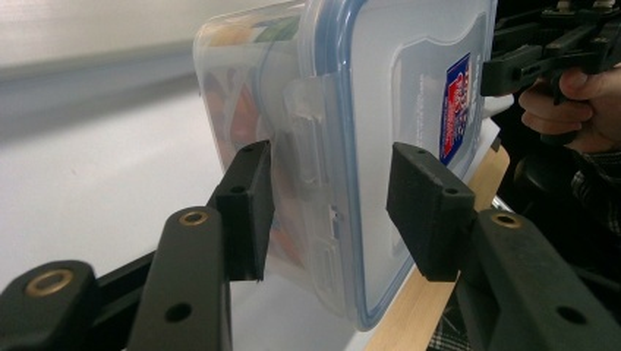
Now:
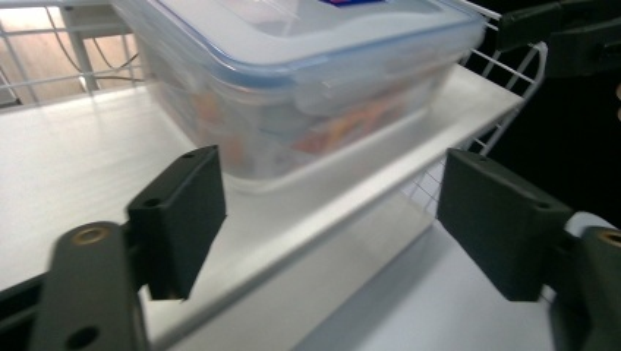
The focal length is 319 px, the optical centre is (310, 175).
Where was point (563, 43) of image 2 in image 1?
moved
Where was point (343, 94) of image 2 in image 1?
out of view
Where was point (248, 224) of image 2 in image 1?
out of view
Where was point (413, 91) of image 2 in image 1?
out of view
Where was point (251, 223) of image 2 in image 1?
out of view
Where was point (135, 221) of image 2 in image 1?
on the gripper
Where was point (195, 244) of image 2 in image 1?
on the gripper
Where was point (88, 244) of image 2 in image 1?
on the gripper
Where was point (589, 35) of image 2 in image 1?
moved
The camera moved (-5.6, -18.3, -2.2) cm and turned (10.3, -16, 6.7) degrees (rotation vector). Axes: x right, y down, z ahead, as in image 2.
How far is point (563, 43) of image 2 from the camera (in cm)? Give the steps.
Same point in image 1: it moved, so can't triangulate
Depth ~ 17.3 cm
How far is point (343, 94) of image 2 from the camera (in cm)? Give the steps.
Same point in image 1: out of view, so can't triangulate
Depth ~ 13.6 cm
